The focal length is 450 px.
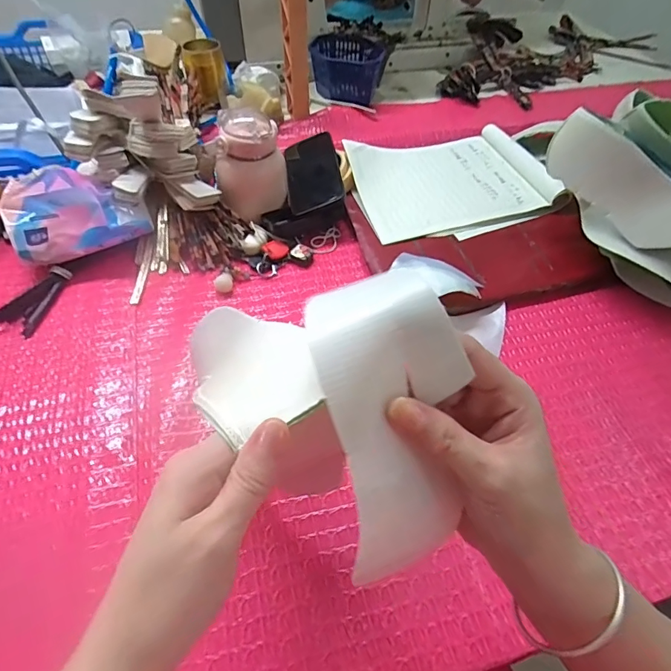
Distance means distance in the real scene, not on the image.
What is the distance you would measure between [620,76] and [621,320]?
26.31 inches

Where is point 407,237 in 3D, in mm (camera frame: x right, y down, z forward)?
(94, -128, 589)

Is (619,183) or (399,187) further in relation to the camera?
(399,187)

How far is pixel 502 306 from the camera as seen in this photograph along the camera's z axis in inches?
20.99

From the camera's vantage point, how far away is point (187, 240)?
1.891ft

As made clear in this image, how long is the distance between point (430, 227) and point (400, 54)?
52.7 cm

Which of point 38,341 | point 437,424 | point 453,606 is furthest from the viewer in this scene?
point 38,341

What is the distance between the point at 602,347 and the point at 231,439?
48.5 centimetres

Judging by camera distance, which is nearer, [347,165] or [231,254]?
[231,254]

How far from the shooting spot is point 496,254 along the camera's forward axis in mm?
577

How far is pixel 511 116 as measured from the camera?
772mm

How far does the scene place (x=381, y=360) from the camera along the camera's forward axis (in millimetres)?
181

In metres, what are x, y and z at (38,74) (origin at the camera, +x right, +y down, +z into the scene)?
(-0.622, -0.548, 0.941)

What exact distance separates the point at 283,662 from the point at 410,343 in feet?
0.939

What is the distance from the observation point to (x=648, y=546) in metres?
0.381

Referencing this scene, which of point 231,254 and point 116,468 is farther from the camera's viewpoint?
point 231,254

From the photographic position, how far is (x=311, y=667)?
32.8 cm

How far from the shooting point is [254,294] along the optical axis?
551 mm

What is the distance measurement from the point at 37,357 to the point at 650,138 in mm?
719

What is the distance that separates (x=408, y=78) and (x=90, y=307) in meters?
0.717

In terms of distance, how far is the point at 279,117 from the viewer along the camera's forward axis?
2.336 feet

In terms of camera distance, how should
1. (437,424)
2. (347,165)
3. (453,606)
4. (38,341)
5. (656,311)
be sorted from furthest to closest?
(347,165)
(656,311)
(38,341)
(453,606)
(437,424)

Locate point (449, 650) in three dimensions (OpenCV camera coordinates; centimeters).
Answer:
(8.5, 23.5, 33.4)
